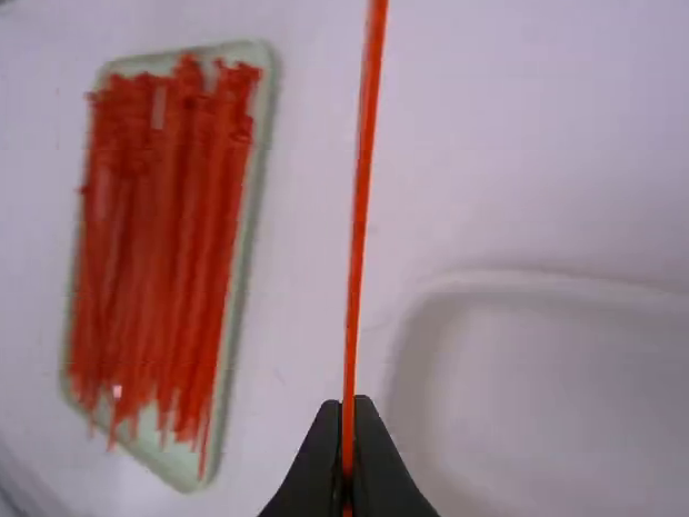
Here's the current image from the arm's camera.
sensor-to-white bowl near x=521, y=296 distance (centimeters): 21.8
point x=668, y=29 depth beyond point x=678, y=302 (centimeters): 3.3
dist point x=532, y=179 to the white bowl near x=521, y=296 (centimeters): 6.3
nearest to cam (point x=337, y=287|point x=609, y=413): point x=609, y=413
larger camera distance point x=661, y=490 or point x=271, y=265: point x=271, y=265
